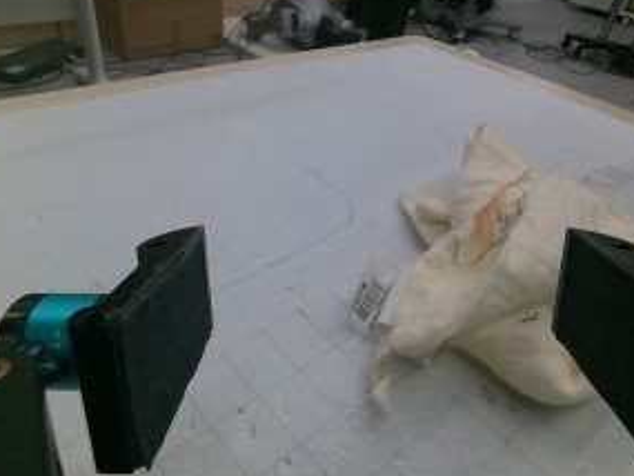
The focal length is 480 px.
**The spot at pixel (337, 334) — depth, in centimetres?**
about 20.7 cm

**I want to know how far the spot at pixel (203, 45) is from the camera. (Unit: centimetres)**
about 243.4 cm

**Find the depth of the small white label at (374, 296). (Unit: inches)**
about 8.5 in

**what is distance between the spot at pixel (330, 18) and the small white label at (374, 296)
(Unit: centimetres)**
about 244.2 cm

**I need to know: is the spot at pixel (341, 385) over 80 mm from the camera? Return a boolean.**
true

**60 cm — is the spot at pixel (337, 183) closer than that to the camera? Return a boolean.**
true

